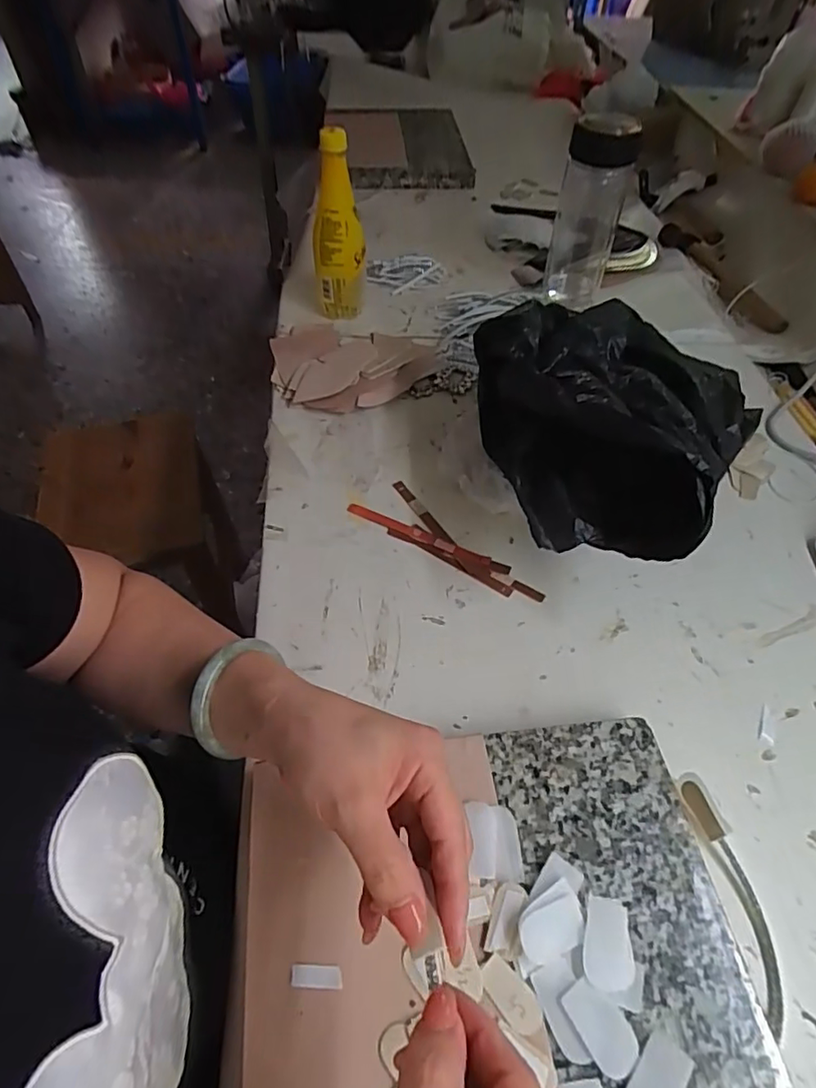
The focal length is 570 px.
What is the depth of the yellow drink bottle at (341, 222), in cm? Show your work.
Edges: (339, 126), (338, 319)
Real span ≈ 23.4 cm
Span in pixels = sqrt((339 - 338)^2 + (319 - 126)^2) = 193 px
Distance from the camera = focal length * real span / span in pixels = 570 * 23.4 / 193 = 69.1 cm
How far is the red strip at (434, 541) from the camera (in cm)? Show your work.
Edges: (349, 505), (507, 575)
Real span ≈ 16.2 cm
Span in pixels = sqrt((507 - 349)^2 + (575 - 505)^2) = 173 px
Distance from the camera = focal length * real span / span in pixels = 570 * 16.2 / 173 = 53.4 cm
